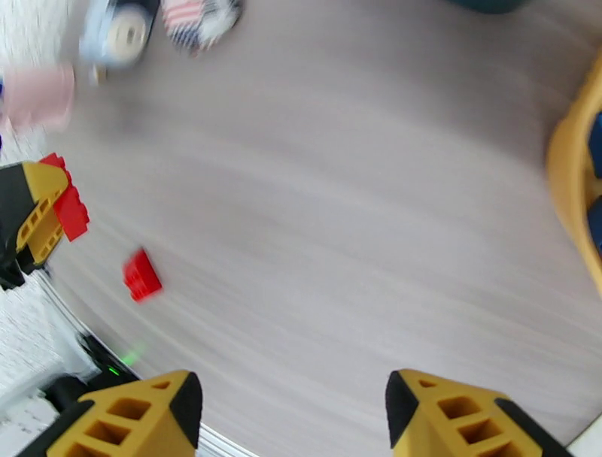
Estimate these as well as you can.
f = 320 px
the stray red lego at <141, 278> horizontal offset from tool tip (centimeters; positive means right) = -16
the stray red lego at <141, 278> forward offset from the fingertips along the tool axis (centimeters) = 17
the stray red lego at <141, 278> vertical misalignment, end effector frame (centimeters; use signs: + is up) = -9
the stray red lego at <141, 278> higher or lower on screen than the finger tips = higher
